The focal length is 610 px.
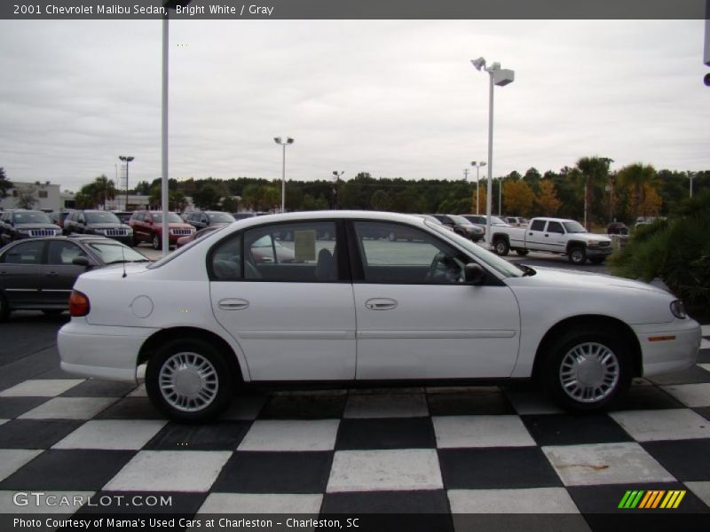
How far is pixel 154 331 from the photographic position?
15.3 feet

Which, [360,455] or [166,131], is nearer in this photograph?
[360,455]

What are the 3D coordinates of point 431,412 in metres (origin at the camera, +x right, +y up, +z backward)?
(0.63, -1.20, -4.96)

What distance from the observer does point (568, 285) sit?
15.6 feet

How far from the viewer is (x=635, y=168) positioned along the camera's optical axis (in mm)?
47281

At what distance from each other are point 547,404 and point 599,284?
1.08 metres

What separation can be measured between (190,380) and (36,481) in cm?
122

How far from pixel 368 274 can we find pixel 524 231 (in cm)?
2243

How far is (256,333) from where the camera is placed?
4598 millimetres

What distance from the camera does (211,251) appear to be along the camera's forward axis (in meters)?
4.78

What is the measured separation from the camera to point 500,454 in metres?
4.11

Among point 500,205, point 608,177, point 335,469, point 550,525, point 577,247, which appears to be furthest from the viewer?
point 500,205

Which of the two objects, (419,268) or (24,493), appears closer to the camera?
(24,493)

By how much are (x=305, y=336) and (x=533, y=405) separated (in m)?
2.00

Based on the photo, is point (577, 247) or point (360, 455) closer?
point (360, 455)

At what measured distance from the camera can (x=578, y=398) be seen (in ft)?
15.4

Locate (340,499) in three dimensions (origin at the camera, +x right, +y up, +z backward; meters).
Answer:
(-0.08, -1.36, -3.53)

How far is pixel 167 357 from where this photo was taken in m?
4.69

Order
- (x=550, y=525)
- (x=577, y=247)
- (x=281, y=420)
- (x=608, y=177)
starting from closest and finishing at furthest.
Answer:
(x=550, y=525)
(x=281, y=420)
(x=577, y=247)
(x=608, y=177)

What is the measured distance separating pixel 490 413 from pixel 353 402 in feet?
3.82

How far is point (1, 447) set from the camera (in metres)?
4.38

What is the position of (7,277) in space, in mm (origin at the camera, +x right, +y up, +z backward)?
(-5650, -195, -9891)

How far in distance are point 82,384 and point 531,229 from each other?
72.5ft
